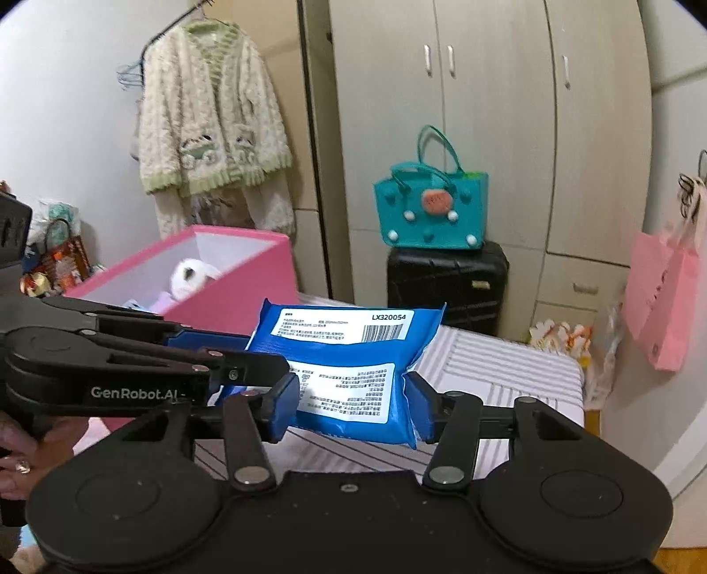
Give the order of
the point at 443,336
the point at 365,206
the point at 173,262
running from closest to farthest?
1. the point at 443,336
2. the point at 173,262
3. the point at 365,206

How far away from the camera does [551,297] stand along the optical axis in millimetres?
1001

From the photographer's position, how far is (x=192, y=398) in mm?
111

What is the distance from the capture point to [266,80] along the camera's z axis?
99.4 cm

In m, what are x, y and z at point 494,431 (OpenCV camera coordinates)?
(0.043, 0.036, 0.084)

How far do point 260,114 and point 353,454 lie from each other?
119.5 cm

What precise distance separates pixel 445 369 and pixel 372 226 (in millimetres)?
901

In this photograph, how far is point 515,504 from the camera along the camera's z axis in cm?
4.4

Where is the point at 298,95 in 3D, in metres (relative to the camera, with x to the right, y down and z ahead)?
(-0.192, -0.834, 1.088)

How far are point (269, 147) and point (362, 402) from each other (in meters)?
1.185

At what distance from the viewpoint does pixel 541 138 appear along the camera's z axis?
2.506 feet

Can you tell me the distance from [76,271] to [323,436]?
4.173 ft

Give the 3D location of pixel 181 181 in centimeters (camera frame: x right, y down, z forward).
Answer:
(-53.2, -40.1, 89.9)

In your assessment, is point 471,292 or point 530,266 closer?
point 471,292

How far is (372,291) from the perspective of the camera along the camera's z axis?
1301 mm

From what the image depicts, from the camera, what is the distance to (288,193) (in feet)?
4.395

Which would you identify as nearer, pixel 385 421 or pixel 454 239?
pixel 385 421

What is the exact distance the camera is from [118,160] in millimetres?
1169

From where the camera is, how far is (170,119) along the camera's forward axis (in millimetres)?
806

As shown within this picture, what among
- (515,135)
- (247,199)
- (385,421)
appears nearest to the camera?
(385,421)

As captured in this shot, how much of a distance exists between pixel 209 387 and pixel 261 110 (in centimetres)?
121.7

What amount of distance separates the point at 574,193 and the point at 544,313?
44.8 cm
